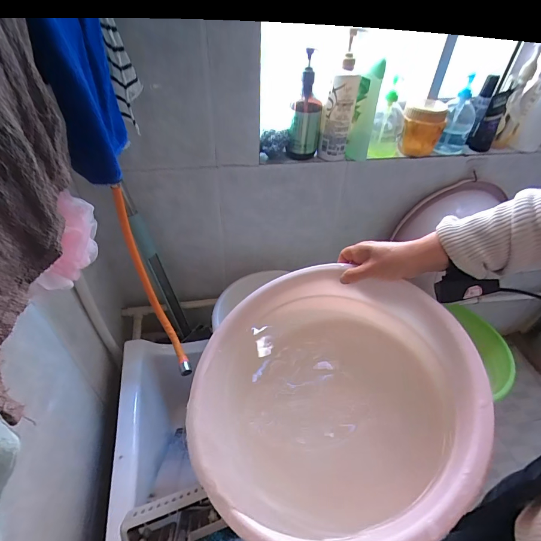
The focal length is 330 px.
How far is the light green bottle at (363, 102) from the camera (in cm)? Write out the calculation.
Endpoints: (376, 61), (354, 160)
Actual size ≈ 22.1 cm
Apparent size = √((376 - 354)² + (160 - 61)²) = 101 px
Depth = focal length · actual size / apparent size = 330 · 22.1 / 101 = 72.2 cm
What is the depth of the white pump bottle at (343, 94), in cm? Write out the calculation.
Endpoints: (356, 27), (327, 161)
Actual size ≈ 28.6 cm
Apparent size = √((356 - 327)² + (161 - 27)²) = 137 px
Depth = focal length · actual size / apparent size = 330 · 28.6 / 137 = 68.9 cm
